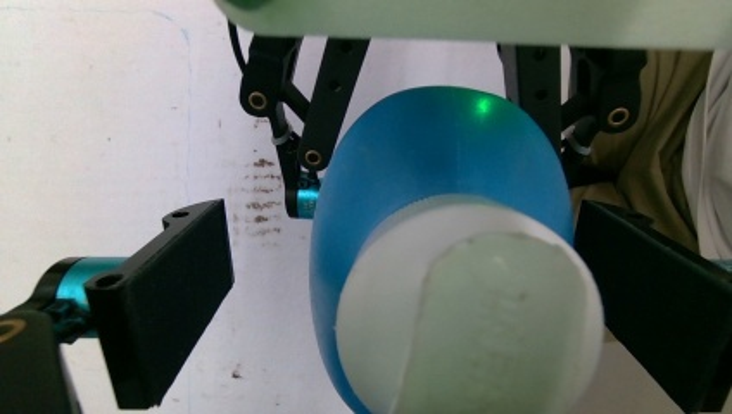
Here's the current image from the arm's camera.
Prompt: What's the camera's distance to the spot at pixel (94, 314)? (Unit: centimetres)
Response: Close to 6.2 cm.

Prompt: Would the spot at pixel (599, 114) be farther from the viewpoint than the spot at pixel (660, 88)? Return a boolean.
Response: false

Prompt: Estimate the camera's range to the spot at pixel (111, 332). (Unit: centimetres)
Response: Maybe 6.3 cm.

